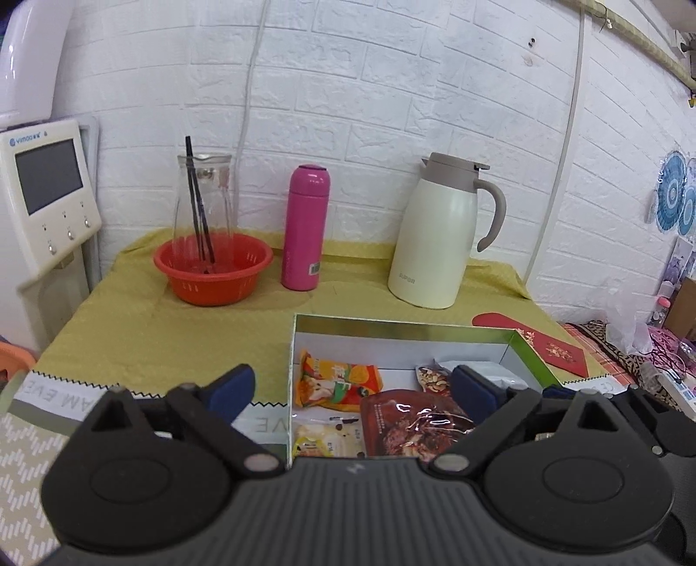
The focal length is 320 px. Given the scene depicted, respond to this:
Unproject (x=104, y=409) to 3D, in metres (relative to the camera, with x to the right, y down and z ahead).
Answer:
(-0.073, 0.034, 0.067)

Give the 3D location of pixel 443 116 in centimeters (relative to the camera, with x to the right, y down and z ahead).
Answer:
(15.5, -31.5, 51.6)

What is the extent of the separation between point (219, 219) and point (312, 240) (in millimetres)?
149

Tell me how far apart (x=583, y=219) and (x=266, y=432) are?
839 mm

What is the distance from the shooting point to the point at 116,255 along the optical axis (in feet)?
1.59

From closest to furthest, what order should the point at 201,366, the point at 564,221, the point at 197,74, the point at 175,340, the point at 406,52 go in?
the point at 201,366
the point at 175,340
the point at 197,74
the point at 406,52
the point at 564,221

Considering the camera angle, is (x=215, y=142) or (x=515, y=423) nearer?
(x=515, y=423)

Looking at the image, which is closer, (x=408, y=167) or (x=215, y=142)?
(x=215, y=142)

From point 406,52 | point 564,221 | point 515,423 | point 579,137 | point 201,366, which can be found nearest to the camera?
point 515,423

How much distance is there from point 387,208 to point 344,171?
10.6 cm

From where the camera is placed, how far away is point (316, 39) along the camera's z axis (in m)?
0.41

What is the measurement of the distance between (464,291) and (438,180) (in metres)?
0.25

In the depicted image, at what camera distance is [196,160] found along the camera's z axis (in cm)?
34.7

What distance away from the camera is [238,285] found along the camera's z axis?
420 mm

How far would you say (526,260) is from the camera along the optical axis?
699 millimetres

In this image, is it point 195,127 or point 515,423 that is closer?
point 515,423

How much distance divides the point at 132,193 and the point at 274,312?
36.0 centimetres

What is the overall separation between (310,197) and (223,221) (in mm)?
131

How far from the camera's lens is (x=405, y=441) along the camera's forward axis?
0.710 feet

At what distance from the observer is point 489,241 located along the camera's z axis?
19.16 inches

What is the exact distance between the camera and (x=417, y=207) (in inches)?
19.94

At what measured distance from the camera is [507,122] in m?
0.54

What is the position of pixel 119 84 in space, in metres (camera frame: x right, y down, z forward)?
(-0.419, -0.359, 0.362)
